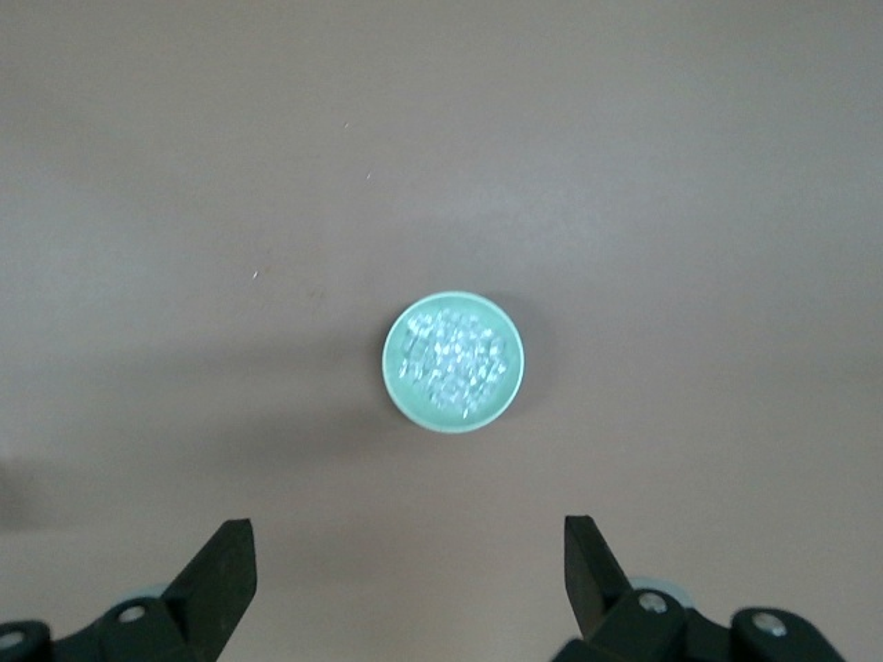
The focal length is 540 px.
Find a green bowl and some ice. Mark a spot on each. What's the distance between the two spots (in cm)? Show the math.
Green bowl: pixel (402, 388), depth ≈ 53.1 cm
Ice: pixel (451, 356), depth ≈ 53.6 cm
Offset across the image ≈ 5.8 cm
Depth offset = 53.6 − 53.1 = 0.5 cm
Straight-line distance = √(offset across the image² + depth offset²) = √(5.8² + 0.5²) = 5.8 cm
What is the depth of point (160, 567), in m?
0.587
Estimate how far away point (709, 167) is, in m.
0.539
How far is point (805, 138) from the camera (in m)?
0.535
